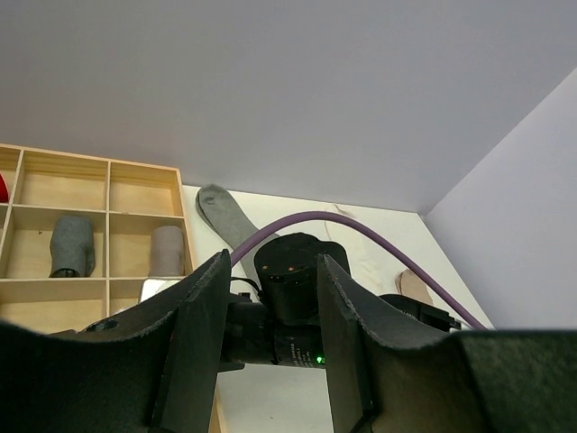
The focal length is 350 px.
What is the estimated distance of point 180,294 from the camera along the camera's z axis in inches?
3.81

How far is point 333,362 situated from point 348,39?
0.541m

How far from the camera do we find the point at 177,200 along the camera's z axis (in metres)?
0.595

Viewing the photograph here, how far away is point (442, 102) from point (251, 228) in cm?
44.8

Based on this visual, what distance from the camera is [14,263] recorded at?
1.428ft

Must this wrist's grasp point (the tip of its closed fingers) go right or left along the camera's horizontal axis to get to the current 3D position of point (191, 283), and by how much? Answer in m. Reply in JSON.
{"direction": "left", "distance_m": 0.023}

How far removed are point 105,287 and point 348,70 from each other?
1.573 feet

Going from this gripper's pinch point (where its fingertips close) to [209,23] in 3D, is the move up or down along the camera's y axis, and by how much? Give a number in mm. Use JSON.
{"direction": "up", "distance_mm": 273}

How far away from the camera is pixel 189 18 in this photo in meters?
0.446

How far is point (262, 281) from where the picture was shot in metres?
0.274

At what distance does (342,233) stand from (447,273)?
12.14 inches

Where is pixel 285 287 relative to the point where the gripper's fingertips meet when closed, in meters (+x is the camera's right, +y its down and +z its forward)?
(0.005, 0.033, 0.113)

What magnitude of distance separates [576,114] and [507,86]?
0.541 ft

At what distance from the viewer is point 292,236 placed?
297mm

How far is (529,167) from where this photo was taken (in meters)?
0.797

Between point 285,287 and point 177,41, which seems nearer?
point 285,287

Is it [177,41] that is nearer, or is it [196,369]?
[196,369]

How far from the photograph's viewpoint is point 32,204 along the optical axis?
0.497 m

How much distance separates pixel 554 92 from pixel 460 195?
0.992ft

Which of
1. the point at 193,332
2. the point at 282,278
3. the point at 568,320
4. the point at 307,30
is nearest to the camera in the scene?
the point at 193,332

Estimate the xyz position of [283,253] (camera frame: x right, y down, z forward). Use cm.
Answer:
(-0.3, 2.8, 28.0)

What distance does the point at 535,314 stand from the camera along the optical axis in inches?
30.27

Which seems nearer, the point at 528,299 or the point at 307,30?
the point at 307,30

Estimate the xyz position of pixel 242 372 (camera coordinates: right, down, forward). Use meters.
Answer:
(-0.061, 0.207, 0.474)

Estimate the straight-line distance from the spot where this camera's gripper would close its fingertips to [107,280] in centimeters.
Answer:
35.5

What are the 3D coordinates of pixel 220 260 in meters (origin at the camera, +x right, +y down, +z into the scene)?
(-0.025, 0.015, 0.131)

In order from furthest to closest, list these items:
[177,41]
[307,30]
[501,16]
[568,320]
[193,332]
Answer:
[568,320] > [501,16] > [307,30] > [177,41] > [193,332]
